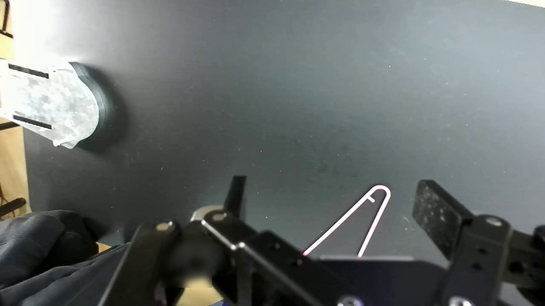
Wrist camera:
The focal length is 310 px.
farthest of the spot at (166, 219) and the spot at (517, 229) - the spot at (166, 219)
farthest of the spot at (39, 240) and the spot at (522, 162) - the spot at (39, 240)
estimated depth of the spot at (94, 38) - 0.619 metres
